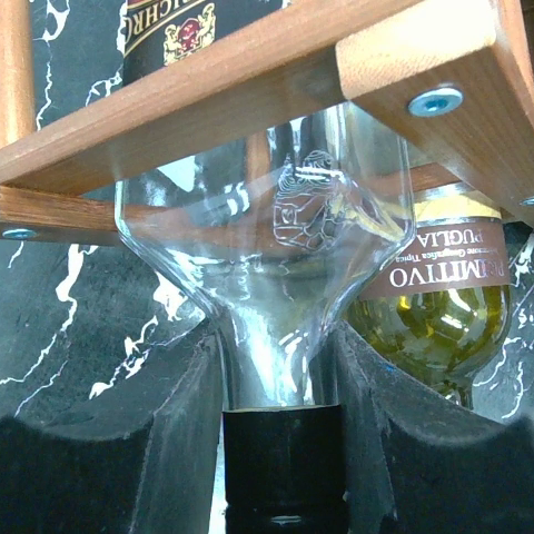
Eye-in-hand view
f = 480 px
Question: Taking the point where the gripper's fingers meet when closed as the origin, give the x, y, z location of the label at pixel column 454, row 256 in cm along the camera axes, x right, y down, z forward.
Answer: (7.0, -2.4, 4.1)

